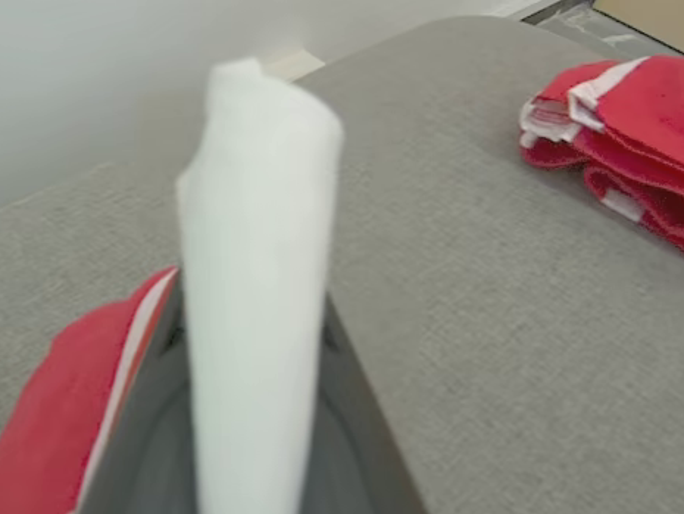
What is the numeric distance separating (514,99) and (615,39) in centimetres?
102.5

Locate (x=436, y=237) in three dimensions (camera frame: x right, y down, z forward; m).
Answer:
(0.040, -0.009, 0.336)

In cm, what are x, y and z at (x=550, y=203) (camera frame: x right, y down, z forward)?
(9.8, -2.6, 37.2)

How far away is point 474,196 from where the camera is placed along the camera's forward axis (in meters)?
0.364

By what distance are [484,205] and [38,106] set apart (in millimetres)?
372

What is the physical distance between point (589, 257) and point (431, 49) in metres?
0.194

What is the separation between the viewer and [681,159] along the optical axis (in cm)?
34.5

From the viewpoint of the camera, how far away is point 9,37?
0.480 meters

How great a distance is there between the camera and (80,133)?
605 millimetres

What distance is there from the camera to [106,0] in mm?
529

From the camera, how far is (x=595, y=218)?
375mm

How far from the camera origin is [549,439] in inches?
10.74

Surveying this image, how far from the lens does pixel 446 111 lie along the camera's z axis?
0.421 meters

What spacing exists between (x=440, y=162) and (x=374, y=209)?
5.8cm

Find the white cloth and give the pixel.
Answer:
(255, 209)
